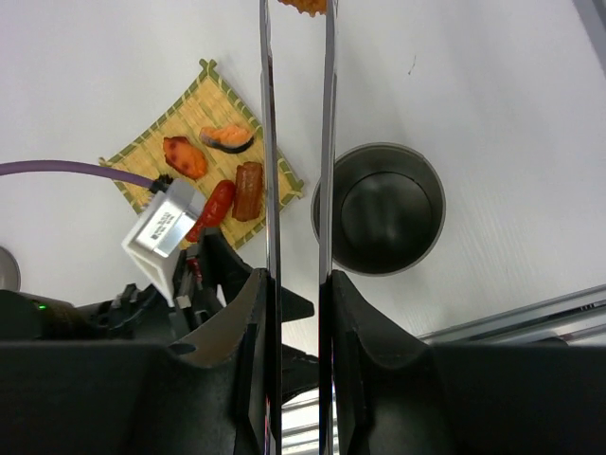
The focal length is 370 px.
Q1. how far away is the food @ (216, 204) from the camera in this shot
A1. 46 centimetres from the camera.

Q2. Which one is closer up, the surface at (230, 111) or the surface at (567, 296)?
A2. The surface at (567, 296), it seems.

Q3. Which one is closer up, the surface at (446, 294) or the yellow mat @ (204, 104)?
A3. I'd say the surface at (446, 294).

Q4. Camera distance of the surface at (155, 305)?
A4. It's about 26 centimetres away.

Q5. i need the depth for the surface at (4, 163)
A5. It's roughly 59 centimetres from the lens.

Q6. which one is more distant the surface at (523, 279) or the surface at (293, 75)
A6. My answer is the surface at (293, 75).

